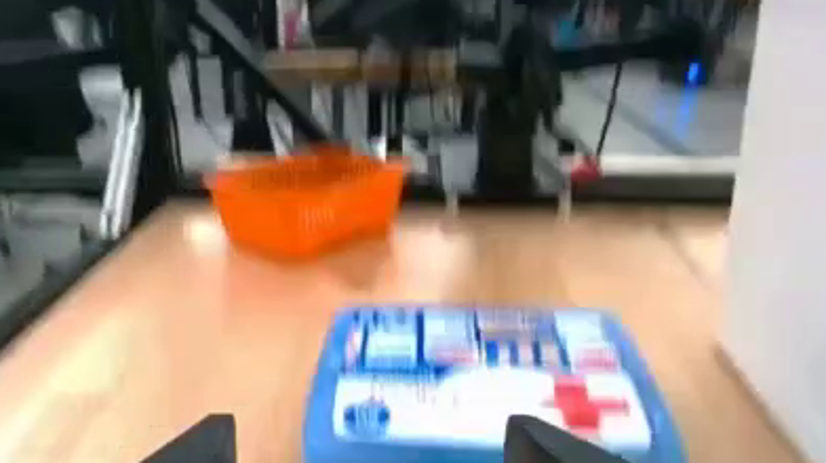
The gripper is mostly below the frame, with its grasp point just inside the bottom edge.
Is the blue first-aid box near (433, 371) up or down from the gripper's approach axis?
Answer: down
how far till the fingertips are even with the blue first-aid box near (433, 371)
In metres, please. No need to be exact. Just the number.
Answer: 0.20
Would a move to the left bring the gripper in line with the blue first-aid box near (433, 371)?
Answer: no
